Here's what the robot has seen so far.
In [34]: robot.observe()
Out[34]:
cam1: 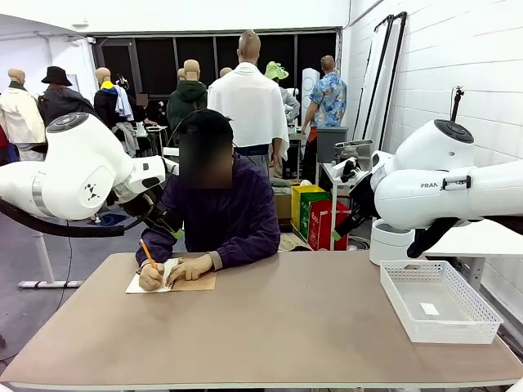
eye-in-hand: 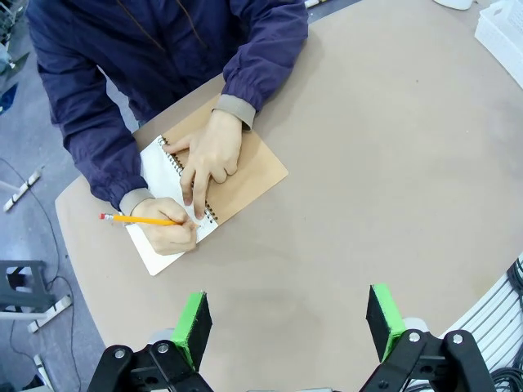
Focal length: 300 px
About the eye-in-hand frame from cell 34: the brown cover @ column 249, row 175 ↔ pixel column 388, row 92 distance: 29 cm
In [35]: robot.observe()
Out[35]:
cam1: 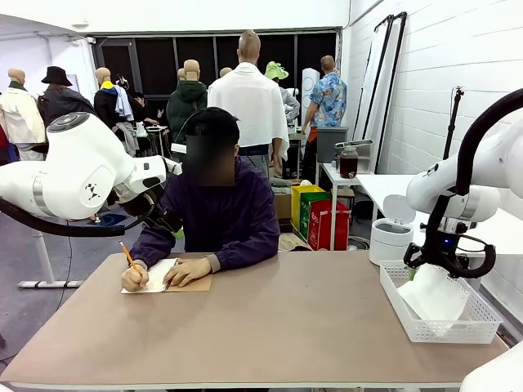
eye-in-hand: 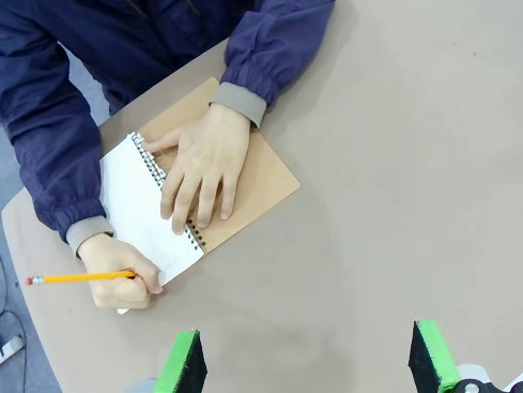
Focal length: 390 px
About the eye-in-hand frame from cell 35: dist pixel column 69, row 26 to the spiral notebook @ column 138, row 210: 27 cm
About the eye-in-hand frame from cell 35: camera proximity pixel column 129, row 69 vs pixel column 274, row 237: pixel column 274, row 237
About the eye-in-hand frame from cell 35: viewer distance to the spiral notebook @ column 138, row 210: 49 cm
